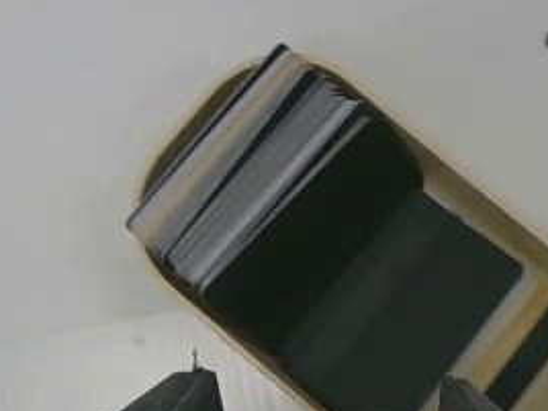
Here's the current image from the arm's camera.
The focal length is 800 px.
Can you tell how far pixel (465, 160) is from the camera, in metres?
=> around 0.324 m
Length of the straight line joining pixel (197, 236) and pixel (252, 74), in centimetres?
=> around 6.0 cm
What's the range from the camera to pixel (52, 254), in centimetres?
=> around 34.4 cm
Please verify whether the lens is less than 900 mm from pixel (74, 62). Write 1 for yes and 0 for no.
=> 1
